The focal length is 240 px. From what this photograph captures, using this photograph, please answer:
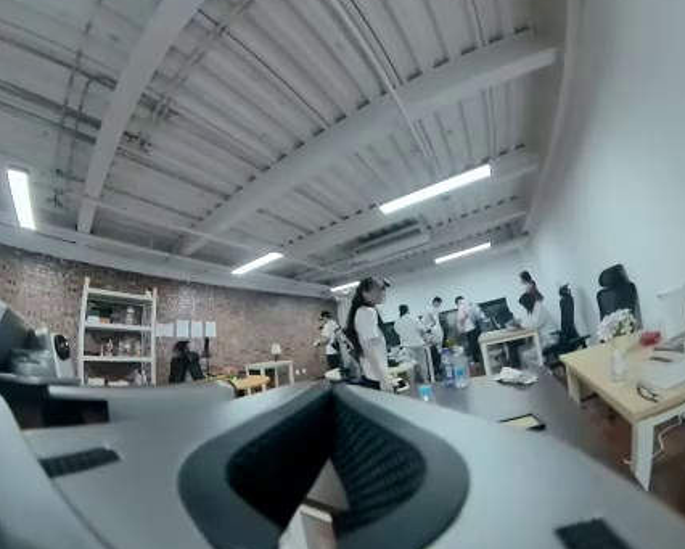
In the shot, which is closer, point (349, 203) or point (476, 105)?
point (476, 105)

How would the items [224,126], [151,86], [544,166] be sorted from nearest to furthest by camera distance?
[151,86]
[224,126]
[544,166]

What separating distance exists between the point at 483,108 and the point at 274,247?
4093 millimetres

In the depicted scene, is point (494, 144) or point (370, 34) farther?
point (494, 144)

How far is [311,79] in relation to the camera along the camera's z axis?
1.618m

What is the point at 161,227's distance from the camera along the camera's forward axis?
10.676 feet

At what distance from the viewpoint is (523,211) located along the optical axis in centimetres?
398.9

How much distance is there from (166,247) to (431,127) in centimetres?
465.4

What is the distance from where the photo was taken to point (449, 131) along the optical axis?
7.730 feet

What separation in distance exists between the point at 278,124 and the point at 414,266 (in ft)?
14.563

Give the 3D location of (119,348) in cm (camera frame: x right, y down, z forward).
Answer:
(-302.2, 106.8, 254.5)

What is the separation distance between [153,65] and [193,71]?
1.368 ft

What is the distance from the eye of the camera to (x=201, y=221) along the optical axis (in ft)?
10.713

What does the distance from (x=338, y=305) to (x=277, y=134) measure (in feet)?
14.568

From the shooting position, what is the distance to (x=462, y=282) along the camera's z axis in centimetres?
530.1

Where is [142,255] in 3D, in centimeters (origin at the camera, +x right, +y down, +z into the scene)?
(-337.9, -28.0, 337.4)

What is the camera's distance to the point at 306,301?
6.739 metres

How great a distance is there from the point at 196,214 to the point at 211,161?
47.52 inches

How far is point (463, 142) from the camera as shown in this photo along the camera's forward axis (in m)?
2.556

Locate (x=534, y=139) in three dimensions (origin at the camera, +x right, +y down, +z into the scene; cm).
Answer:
(248.5, -168.2, 237.3)

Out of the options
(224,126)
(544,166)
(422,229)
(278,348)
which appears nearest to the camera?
(224,126)

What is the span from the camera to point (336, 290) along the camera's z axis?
5835 mm

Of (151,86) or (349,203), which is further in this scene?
(349,203)
